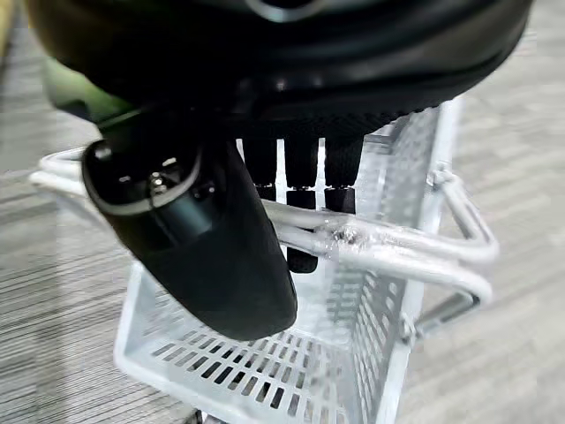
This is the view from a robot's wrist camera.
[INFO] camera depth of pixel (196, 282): 2.7 inches
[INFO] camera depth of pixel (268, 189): 4.8 inches
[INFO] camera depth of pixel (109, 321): 24.4 inches
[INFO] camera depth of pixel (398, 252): 3.7 inches
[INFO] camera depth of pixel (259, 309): 3.4 inches
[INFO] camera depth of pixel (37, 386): 21.8 inches
